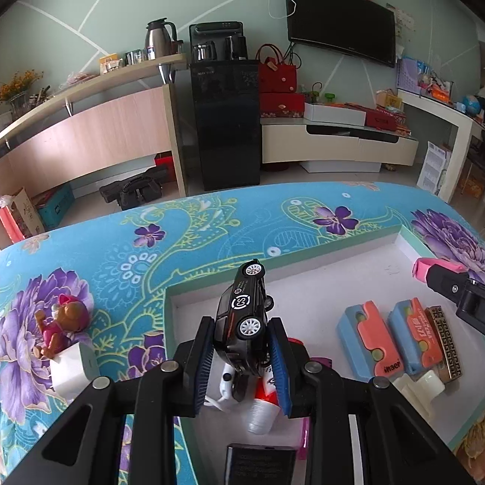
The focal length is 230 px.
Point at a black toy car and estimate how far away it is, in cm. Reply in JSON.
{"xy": [241, 319], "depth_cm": 10.9}
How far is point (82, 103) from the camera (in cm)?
92.3
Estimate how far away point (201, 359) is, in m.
0.09
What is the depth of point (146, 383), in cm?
6.8
